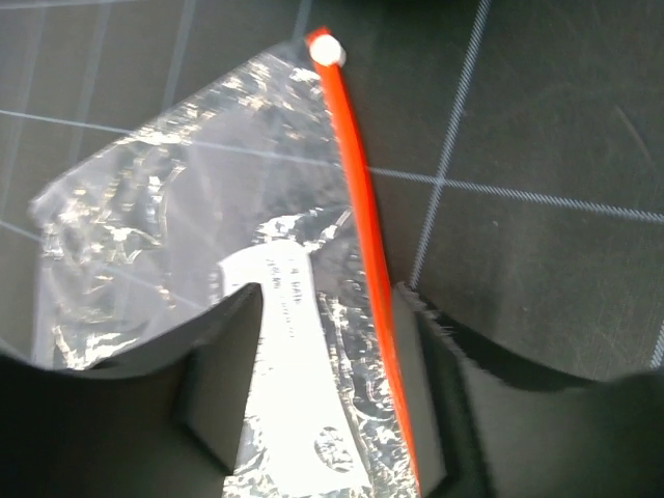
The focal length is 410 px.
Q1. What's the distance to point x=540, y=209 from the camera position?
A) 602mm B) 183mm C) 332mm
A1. B)

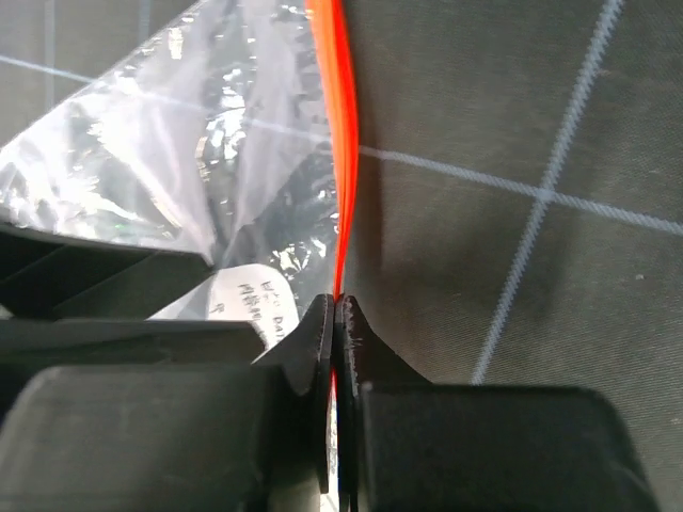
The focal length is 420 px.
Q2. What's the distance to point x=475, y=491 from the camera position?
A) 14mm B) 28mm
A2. B)

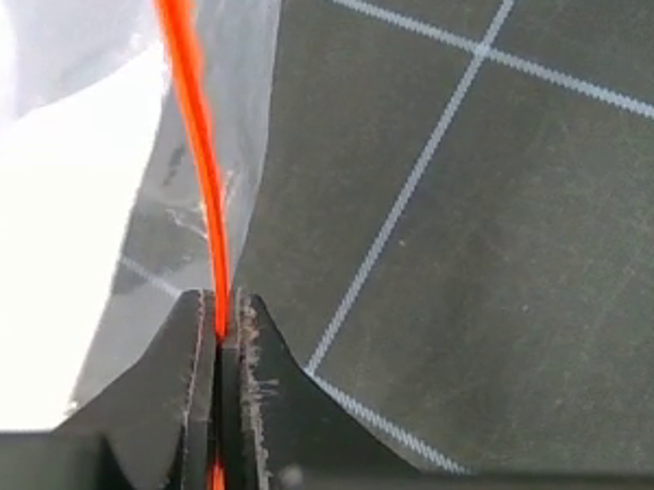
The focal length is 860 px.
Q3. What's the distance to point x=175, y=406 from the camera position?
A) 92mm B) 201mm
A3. A)

